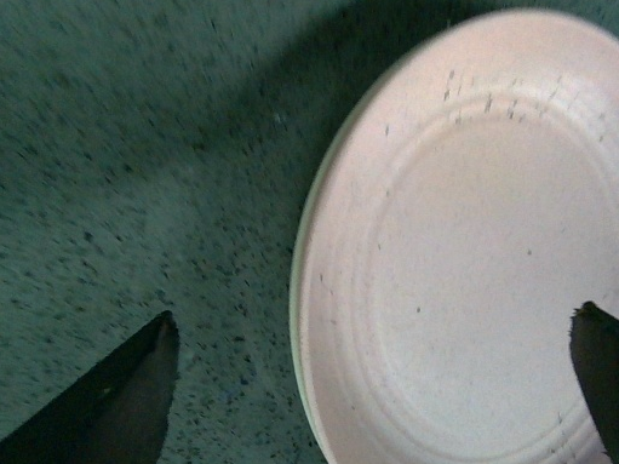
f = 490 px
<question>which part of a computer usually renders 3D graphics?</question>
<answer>The GPU</answer>
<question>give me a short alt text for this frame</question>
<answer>A pale plate rests on a dark green speckled surface, with dark gripper fingers at the edges.</answer>
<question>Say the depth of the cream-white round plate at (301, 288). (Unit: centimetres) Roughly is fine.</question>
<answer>15 centimeters</answer>
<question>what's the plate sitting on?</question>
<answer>The plate is on a dark green, speckled surface.</answer>
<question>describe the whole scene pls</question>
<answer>A pale, pinkish-white plate with a raised rim sits on a dark green speckled surface, partly cut off by the right side of the frame. Two dark gripper fingers show at the lower left and right edges. The plate looks empty apart from a few small dark marks, mostly near its upper rim.</answer>
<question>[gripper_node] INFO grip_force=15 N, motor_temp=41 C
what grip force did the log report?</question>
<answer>The log reported a grip force of 15 N.</answer>
